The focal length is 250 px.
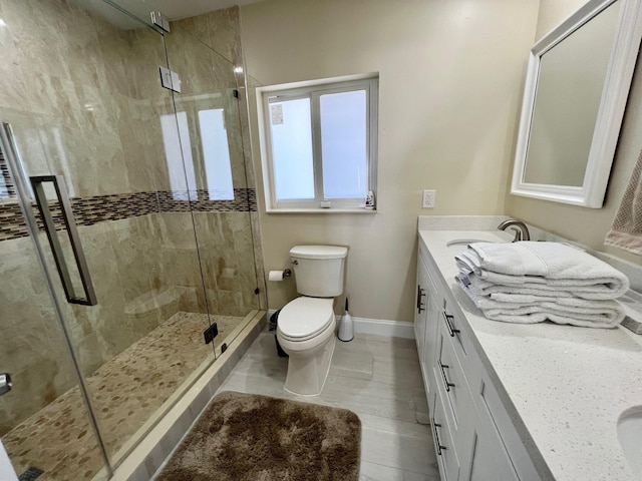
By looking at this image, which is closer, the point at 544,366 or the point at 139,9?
the point at 544,366

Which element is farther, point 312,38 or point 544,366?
point 312,38

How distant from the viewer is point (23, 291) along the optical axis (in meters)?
1.36

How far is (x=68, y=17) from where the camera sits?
1564 millimetres

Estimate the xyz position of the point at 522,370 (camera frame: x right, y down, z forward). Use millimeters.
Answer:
(415, 268, 524)

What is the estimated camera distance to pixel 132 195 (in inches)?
79.2

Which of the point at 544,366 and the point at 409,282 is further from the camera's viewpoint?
the point at 409,282

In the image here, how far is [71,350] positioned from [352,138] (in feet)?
6.53

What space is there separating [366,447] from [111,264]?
6.68 ft

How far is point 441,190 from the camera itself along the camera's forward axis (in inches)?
66.4

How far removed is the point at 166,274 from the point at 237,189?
0.98 metres

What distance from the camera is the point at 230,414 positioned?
1404 mm

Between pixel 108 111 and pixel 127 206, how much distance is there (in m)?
0.68

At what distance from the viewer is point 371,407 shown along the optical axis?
143 centimetres

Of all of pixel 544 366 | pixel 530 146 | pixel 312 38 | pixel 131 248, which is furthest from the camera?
pixel 131 248

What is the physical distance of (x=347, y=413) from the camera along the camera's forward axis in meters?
1.39

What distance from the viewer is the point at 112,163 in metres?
1.87

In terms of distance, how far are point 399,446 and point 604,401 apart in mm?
1044

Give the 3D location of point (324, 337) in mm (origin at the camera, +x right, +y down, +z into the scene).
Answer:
(21, 572, 1502)

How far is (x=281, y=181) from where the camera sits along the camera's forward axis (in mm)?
2072

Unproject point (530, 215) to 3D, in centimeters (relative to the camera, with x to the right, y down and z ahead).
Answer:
(114, -13, 139)

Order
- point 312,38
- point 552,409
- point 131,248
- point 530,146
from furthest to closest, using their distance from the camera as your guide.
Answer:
point 131,248, point 312,38, point 530,146, point 552,409

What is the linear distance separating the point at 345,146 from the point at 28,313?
213 centimetres
